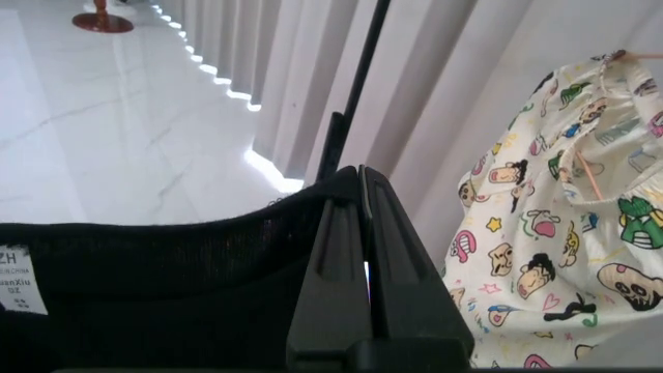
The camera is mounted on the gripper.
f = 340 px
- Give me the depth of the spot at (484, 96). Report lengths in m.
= 0.889
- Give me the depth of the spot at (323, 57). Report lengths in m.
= 1.293
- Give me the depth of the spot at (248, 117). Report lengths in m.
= 1.855
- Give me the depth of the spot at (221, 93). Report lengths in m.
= 1.991
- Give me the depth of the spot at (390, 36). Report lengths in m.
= 1.060
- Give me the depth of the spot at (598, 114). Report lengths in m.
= 0.376
